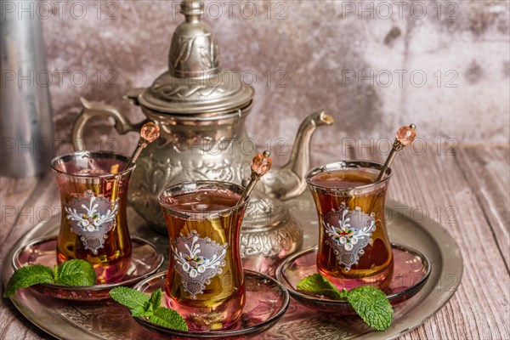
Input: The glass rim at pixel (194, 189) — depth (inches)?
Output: ~30.8 inches
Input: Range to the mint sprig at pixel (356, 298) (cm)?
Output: ~76.8 centimetres
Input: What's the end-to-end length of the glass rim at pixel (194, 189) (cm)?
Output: ~5.8 centimetres
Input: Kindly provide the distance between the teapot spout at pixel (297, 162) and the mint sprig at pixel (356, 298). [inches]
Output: ~6.8 inches
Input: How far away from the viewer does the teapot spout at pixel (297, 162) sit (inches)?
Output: ~36.0 inches
